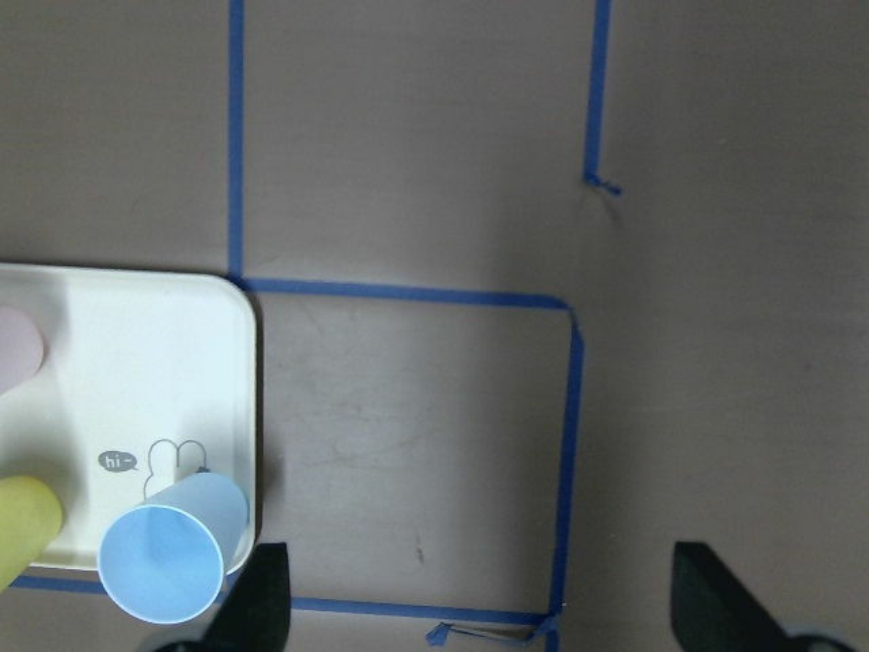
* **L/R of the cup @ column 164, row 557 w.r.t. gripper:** left
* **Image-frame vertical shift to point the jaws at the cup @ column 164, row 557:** down
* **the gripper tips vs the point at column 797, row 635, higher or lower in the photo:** higher
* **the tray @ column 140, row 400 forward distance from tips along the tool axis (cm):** 29.0
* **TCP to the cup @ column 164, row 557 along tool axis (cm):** 25.6
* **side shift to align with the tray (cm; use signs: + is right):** -22.9
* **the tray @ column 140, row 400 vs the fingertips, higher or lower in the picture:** higher
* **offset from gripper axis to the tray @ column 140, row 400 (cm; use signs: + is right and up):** [-22.9, -2.7]
